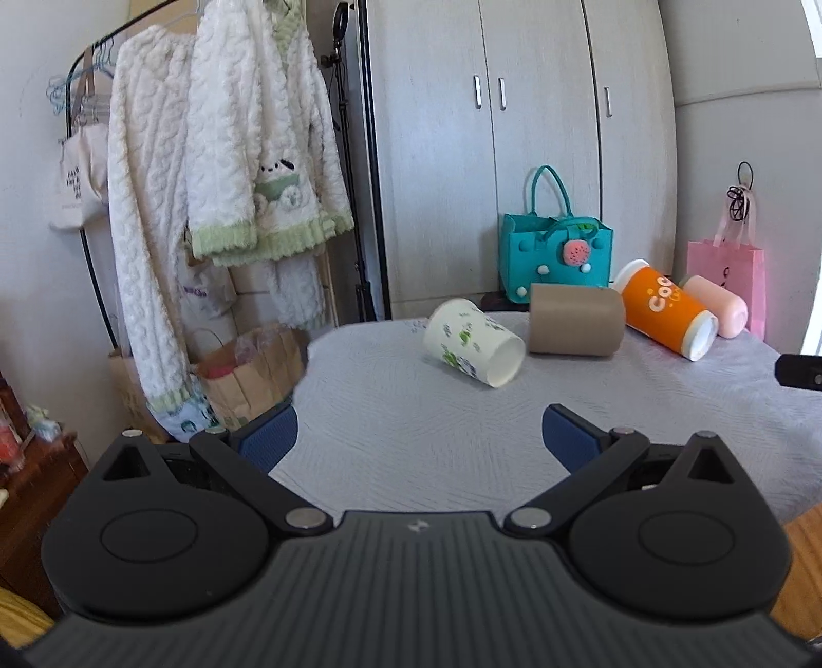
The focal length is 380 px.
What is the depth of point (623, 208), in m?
1.07
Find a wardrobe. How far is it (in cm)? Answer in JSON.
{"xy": [514, 129], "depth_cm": 96.6}
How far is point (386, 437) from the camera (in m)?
0.30
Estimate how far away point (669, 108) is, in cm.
95.0
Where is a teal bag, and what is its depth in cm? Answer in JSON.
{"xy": [558, 257], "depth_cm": 90.2}
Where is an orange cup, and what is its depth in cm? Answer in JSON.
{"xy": [666, 316], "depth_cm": 36.8}
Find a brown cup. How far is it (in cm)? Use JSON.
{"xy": [576, 321], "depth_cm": 36.5}
